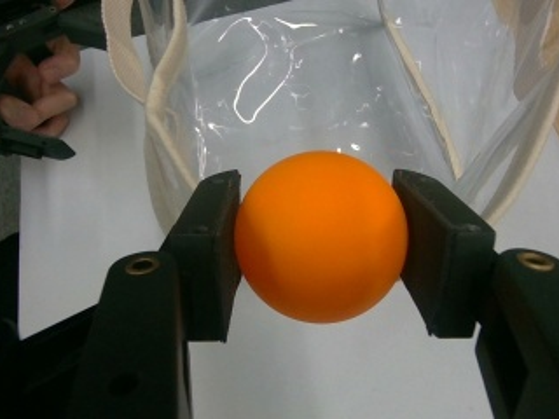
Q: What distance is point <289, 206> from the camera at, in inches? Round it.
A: About 3 inches.
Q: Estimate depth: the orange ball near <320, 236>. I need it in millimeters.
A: About 84 millimeters.
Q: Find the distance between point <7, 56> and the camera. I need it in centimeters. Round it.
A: About 29 centimeters.
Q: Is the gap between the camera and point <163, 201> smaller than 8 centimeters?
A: No.
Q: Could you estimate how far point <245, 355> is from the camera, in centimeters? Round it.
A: About 30 centimeters.
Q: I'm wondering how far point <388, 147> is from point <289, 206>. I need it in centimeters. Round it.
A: About 28 centimeters.
